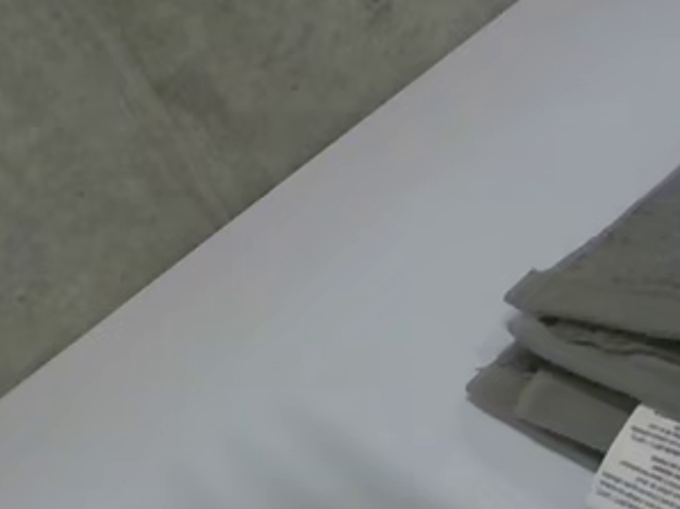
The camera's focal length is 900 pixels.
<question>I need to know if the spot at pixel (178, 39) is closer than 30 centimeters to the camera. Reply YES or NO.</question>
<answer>NO</answer>
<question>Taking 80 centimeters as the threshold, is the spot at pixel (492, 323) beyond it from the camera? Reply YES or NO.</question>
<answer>NO</answer>
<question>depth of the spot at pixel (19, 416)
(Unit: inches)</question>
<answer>That's 23.0 inches.</answer>
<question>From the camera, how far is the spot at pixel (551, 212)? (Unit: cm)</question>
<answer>Somewhere near 46.2 centimeters.</answer>
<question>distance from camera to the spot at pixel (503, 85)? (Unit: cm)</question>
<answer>That's 63.9 centimeters.</answer>
